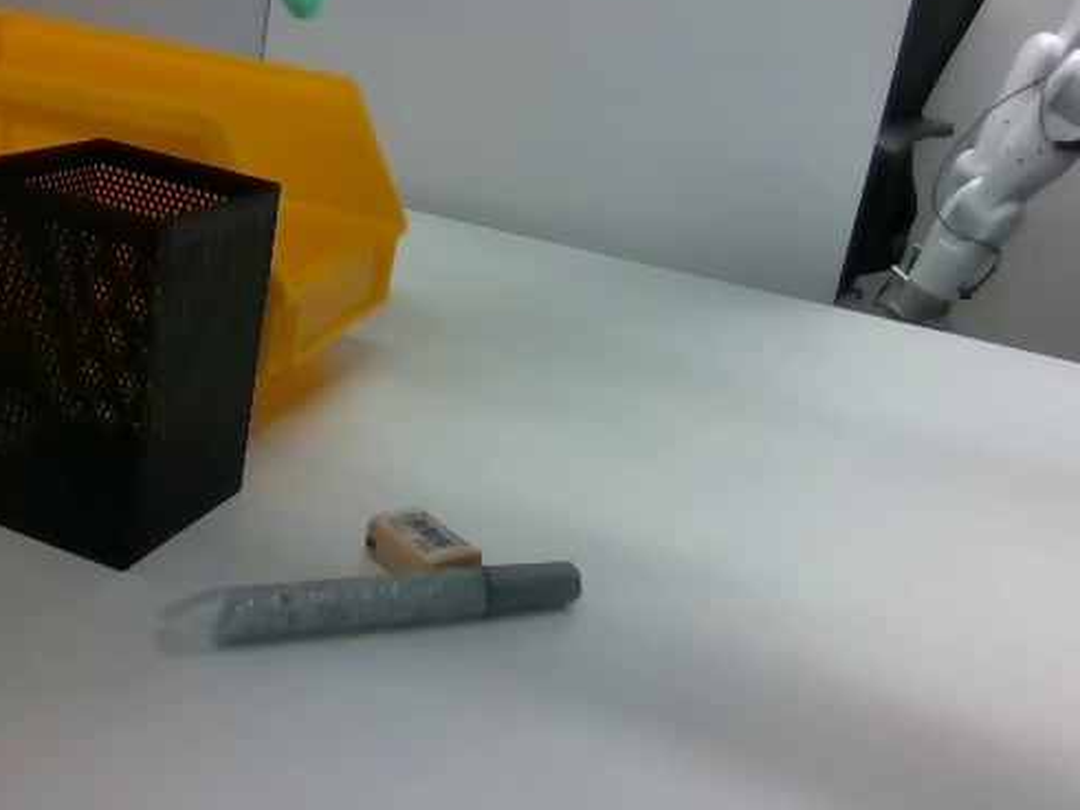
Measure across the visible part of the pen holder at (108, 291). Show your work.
True span ≈ 13.5 cm
Edges: (75, 551), (124, 146)
Span in the image = √((124 - 75)² + (551 - 146)²) = 408 px
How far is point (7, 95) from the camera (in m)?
0.496
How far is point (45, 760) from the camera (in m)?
0.315
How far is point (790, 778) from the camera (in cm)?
34.8
